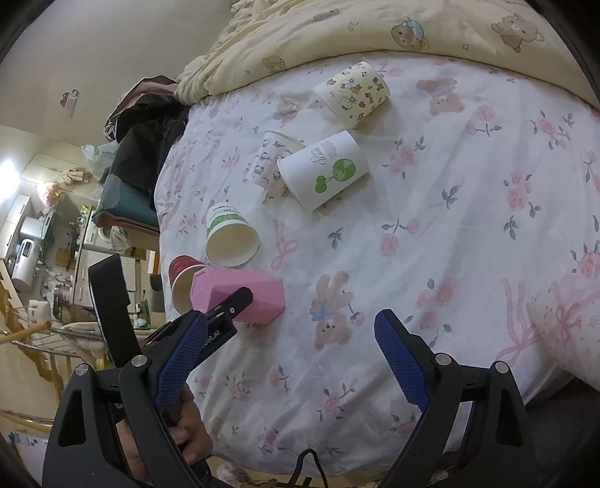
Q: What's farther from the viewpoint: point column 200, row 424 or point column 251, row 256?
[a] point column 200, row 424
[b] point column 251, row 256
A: [b]
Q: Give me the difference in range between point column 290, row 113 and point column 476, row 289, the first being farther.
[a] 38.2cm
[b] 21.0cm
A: [b]
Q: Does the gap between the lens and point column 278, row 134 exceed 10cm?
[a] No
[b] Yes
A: [b]
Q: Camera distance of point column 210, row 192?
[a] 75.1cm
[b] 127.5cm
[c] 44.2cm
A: [c]
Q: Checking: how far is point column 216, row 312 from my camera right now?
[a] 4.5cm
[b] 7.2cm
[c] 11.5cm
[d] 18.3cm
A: [d]
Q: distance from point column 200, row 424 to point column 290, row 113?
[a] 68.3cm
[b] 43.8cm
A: [b]
